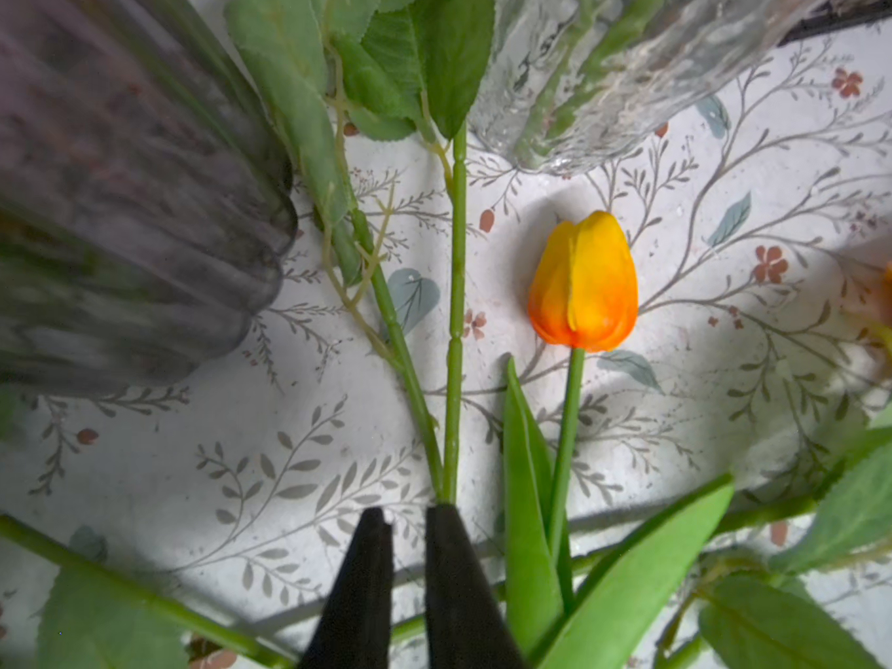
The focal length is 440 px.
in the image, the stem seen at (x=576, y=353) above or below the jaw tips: above
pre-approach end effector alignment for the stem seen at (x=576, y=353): right by 5.8 cm and up by 0.0 cm
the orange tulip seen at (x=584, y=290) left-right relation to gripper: right
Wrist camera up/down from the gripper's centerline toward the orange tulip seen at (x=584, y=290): up
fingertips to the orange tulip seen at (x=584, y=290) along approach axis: 6.0 cm
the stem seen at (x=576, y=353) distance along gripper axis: 5.9 cm
